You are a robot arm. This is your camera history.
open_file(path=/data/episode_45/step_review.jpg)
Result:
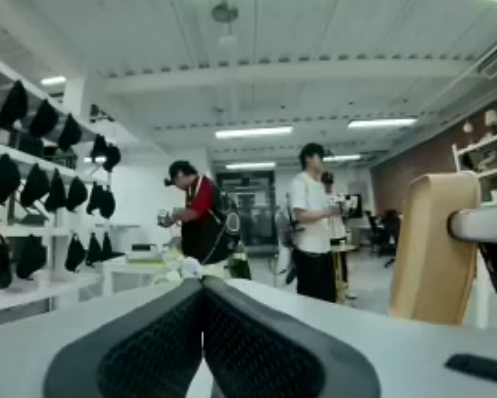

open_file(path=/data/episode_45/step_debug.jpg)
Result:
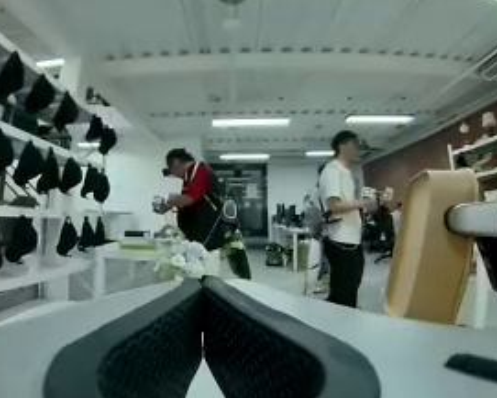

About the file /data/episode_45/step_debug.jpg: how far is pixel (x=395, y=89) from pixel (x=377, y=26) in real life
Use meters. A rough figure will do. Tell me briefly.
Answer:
About 1.8 m, straight-line.
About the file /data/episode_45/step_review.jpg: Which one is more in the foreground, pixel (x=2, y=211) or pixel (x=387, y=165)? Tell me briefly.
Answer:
Pixel (x=2, y=211).
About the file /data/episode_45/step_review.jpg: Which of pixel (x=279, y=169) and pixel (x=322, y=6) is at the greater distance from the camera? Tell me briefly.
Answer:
Pixel (x=279, y=169), by depth.
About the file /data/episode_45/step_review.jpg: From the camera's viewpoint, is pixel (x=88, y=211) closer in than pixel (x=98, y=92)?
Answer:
yes
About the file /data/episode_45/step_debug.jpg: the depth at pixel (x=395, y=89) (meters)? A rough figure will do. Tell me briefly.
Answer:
Close to 4.0 m.
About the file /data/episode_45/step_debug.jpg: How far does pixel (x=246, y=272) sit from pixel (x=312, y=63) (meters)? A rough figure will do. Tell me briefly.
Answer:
The distance is about 2.4 m.
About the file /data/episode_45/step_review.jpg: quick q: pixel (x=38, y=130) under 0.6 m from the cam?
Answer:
no
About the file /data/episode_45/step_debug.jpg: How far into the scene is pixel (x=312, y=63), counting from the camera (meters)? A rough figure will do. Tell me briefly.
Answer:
Roughly 2.9 m.
